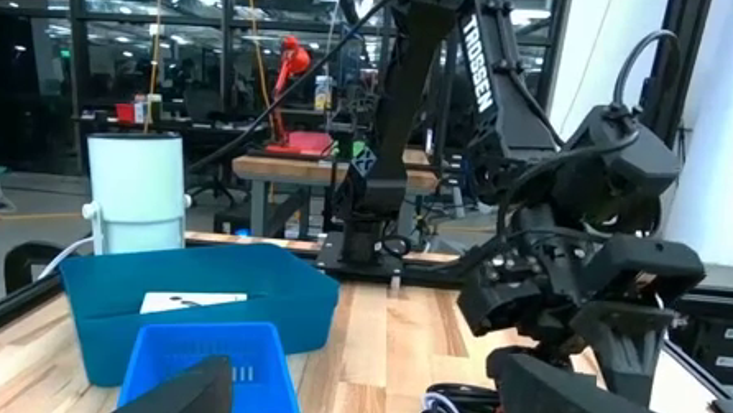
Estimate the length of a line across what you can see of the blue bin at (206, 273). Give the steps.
Actual span ≈ 25.5 cm
Opposite edges: (76, 325), (331, 278)
Span in the image = √((331 − 76)² + (325 − 278)²) = 259 px
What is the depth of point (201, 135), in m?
3.491
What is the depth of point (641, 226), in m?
0.399
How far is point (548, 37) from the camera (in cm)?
384.0
